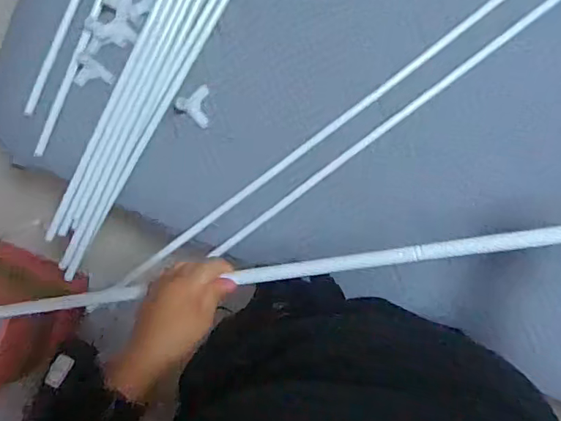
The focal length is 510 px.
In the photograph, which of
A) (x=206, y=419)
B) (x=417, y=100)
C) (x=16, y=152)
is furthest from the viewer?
(x=16, y=152)

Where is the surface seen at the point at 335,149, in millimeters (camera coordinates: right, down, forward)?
(92, -102, 868)

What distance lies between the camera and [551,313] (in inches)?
38.49

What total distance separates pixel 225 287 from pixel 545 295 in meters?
0.736

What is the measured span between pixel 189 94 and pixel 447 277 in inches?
22.71

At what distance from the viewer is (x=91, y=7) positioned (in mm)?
879

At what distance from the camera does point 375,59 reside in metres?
0.859

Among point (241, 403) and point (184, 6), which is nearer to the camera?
point (241, 403)

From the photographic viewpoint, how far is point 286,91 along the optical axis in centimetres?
88.6

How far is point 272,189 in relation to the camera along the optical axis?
0.888m

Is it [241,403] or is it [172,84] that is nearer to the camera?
[241,403]

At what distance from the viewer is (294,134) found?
2.908 feet

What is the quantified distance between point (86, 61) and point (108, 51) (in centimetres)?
4.4

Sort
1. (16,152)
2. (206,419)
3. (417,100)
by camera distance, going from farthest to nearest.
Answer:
(16,152) > (417,100) > (206,419)

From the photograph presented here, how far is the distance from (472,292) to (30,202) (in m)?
1.645

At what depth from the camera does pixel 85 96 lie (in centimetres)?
88.5

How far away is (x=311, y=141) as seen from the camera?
0.880 meters

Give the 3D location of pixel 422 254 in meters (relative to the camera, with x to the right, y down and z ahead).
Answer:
(0.125, 0.038, 0.450)

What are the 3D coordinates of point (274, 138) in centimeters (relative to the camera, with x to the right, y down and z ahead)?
(-1.1, -12.4, 89.1)

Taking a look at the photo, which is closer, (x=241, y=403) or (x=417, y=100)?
(x=241, y=403)

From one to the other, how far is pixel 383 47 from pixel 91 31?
0.494m

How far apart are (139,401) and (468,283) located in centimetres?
70.3

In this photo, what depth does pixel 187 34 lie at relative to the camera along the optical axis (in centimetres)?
86.2
